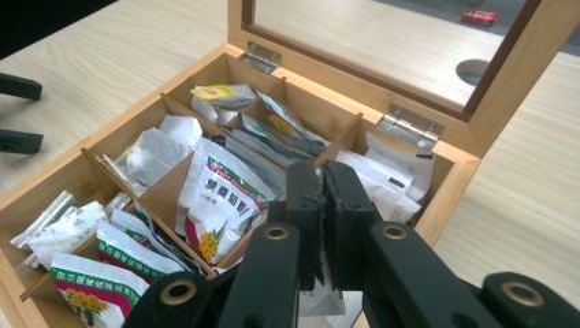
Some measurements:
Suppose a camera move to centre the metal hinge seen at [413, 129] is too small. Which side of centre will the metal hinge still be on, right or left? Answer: right
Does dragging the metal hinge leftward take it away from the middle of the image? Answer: no
